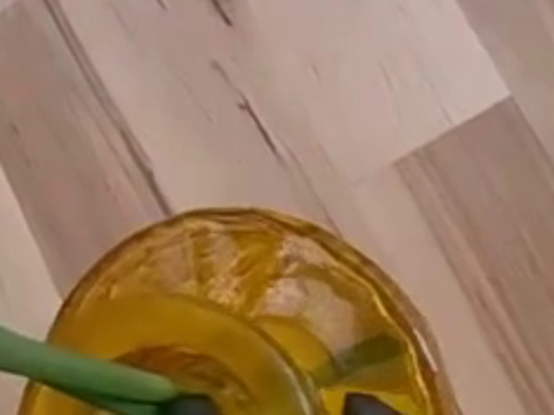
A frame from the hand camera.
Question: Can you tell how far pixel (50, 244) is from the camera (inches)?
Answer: 7.7

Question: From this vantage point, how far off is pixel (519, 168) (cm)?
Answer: 17.5

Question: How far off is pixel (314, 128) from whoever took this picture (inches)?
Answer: 7.3

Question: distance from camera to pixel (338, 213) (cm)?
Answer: 18.2

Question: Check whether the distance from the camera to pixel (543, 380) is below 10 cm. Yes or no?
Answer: No.

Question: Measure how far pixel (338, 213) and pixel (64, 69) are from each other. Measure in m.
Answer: 0.081

